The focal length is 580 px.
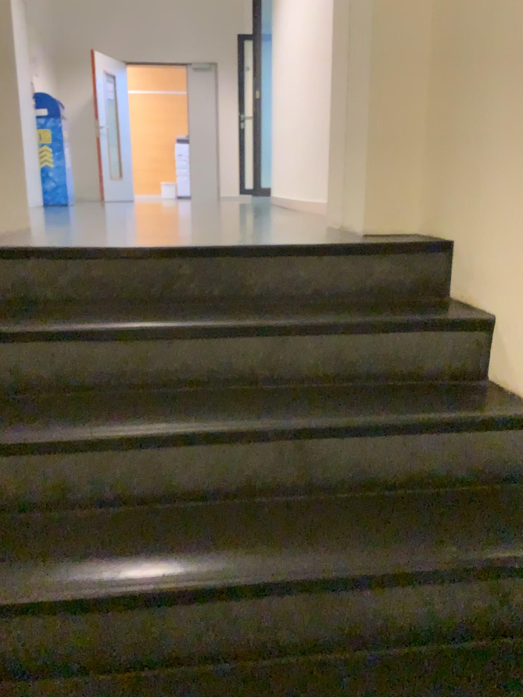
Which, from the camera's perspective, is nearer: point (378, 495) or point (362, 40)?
point (378, 495)

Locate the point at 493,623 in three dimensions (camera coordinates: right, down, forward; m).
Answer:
(0.43, 0.52, 1.07)

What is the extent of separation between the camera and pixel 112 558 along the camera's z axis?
1060 mm

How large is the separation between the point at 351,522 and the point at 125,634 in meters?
0.48

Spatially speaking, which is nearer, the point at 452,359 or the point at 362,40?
the point at 452,359

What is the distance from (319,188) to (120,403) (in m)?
2.89

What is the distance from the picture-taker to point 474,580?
42.0 inches

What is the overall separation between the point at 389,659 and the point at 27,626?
634mm

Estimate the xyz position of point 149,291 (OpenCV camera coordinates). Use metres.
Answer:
(-0.31, -0.14, 1.65)

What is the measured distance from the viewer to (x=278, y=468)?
1.25 meters

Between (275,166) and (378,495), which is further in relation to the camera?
(275,166)

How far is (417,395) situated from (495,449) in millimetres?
244

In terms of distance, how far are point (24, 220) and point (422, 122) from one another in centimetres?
148

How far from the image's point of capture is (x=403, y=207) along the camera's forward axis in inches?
76.2

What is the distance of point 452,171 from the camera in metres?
1.68

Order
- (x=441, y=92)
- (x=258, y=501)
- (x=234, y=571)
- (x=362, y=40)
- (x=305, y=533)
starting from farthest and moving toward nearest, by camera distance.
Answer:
(x=362, y=40) > (x=441, y=92) > (x=258, y=501) > (x=305, y=533) > (x=234, y=571)

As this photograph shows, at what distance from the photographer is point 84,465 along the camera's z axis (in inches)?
47.4

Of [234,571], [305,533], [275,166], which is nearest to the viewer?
[234,571]

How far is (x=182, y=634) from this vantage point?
1.02 m

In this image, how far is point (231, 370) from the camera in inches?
57.8

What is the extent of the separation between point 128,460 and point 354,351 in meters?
0.62

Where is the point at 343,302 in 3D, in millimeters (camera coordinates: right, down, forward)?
(240, -112, 1696)

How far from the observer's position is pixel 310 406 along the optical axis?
1419 millimetres
